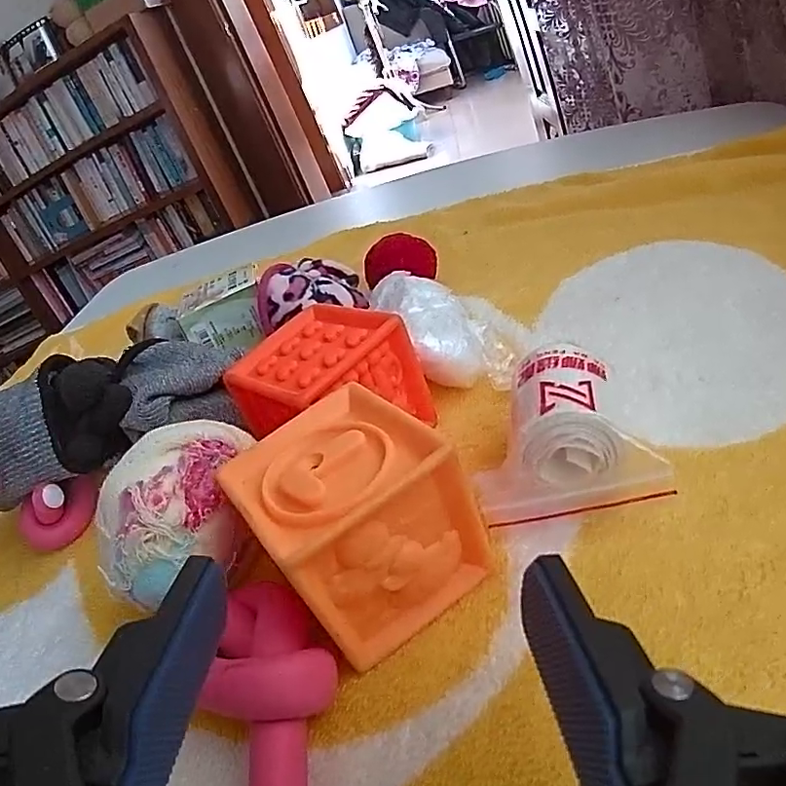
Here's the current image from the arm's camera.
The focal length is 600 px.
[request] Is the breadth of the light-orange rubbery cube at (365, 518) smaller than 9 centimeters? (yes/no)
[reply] yes
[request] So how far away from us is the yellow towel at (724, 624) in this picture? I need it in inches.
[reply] approximately 5.1 inches
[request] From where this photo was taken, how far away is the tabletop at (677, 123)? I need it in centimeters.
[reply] approximately 44.5 centimeters
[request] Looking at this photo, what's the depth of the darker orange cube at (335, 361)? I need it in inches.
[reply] approximately 8.2 inches
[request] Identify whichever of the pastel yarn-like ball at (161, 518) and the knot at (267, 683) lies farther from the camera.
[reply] the pastel yarn-like ball
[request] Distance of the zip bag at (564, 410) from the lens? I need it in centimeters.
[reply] approximately 16.4 centimeters
